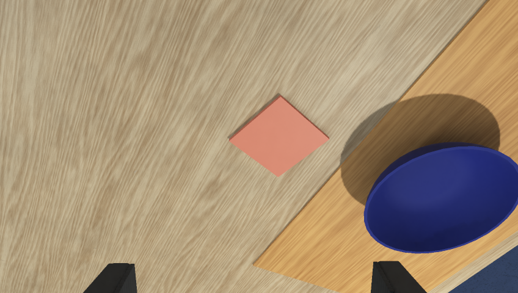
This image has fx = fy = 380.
How far left or right should I steer the arm to line up with the tile? Reply in plain English. Answer: The sideways correction needed to align the end effector with the tile is 2.3 cm right.
What's the fingertip-to-target distance if the target is the bowl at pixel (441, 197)? Reply in plain English. Answer: Measured at the fingertips, my distance to the bowl is 30.6 cm.
How far forward, along the gripper's axis, is pixel (509, 69) from the tips of the jaws? Reply in plain English. Answer: Along the tool axis, pixel (509, 69) sits beyond the tool tip by 17.8 cm.
gripper has to go left to reach pixel (353, 57)? Answer yes or no. Answer: no
In the end effector's frame, what is the left/right and up/down move toward pixel (509, 69)? Reply in plain English. Answer: In the wrist camera view, aligning the jaws with pixel (509, 69) takes a move of 20.7 cm right and 7.6 cm up.
Tell me the up/down offset of the tile relative to the end effector's line of sight in the wrist image. Reply in plain English. Answer: In the wrist camera image, the vertical offset of the tile from the gripper's pointing line is 1.4 cm up.
